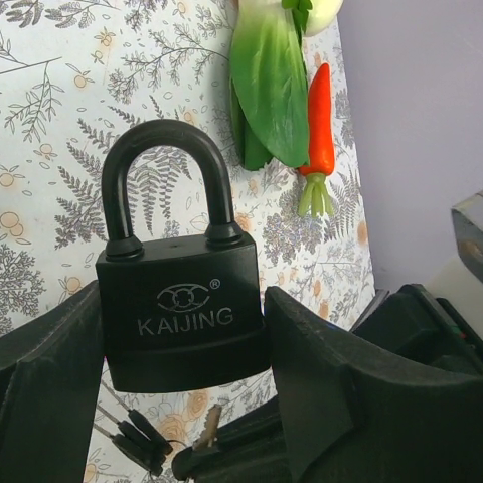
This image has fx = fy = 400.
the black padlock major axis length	3.4 inches.
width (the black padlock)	2.0 inches.
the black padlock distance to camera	5.0 inches.
